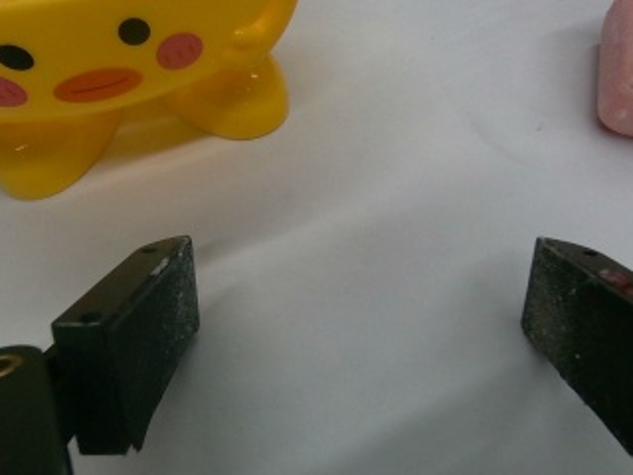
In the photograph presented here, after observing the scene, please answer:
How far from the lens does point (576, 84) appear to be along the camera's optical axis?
0.14m

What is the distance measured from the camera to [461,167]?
123 mm

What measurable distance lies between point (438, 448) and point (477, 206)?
2.44 inches

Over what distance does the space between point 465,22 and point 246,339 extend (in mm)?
135

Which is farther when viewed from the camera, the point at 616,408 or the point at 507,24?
the point at 507,24

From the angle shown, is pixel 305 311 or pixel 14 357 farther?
pixel 305 311

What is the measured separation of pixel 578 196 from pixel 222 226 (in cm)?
9.8

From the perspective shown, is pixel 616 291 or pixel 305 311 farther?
pixel 305 311

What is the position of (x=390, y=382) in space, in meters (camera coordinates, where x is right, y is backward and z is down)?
(0.016, -0.094, 0.032)

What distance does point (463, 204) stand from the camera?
0.383 ft

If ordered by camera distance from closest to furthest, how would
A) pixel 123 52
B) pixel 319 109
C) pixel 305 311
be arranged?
pixel 123 52
pixel 305 311
pixel 319 109

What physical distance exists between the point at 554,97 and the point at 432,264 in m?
0.07

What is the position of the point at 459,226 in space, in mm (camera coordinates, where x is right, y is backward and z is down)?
(38, -113, -3)

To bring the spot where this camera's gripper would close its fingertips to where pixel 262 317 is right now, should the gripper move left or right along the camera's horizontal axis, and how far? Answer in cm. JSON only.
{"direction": "left", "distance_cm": 2.3}

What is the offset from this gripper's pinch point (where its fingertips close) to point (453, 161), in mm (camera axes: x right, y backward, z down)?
(30, -11, -30)

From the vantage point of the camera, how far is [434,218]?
11.5cm

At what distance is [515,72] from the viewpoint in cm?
14.1

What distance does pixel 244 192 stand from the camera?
119 mm

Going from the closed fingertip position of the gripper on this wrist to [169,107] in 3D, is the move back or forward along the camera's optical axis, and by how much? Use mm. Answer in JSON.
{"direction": "forward", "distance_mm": 19}

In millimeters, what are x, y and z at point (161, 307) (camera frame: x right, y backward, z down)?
(-27, -75, 12)

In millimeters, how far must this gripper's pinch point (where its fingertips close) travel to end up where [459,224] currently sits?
30

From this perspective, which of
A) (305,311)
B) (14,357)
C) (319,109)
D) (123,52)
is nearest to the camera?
(14,357)

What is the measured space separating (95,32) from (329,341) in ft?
0.26

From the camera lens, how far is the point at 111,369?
0.198ft

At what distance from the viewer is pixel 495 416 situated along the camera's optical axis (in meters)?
0.09

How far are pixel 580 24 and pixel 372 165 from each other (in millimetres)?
101

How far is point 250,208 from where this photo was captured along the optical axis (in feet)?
0.38
